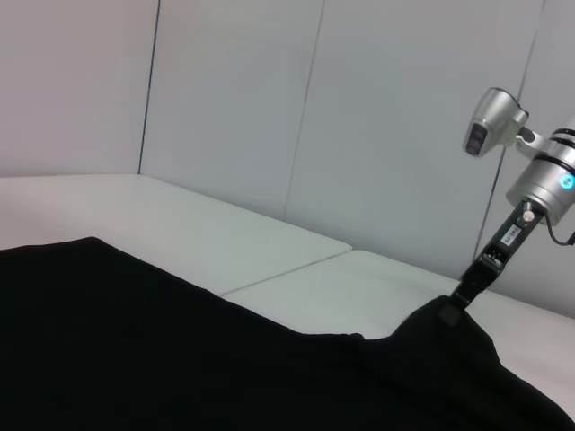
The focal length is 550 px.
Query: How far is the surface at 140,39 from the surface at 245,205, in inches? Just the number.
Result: 15.5
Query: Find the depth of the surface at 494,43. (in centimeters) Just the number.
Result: 82.1
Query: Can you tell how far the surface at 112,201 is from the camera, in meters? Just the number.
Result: 0.969
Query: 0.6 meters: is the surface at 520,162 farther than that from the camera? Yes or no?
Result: yes
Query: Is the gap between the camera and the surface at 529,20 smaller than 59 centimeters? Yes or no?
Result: no
